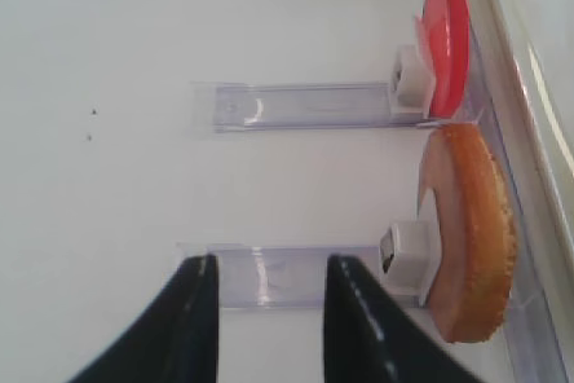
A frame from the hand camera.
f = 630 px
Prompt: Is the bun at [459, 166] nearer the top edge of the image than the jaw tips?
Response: Yes.

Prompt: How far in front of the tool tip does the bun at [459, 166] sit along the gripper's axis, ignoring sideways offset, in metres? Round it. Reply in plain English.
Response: The fingertips would draw level with the bun at [459, 166] after a forward move of 0.11 metres.

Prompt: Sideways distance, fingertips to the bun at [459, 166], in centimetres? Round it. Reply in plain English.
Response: Laterally, the bun at [459, 166] lies away from the gripper tips by 7 centimetres right.

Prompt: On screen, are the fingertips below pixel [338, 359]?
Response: No.

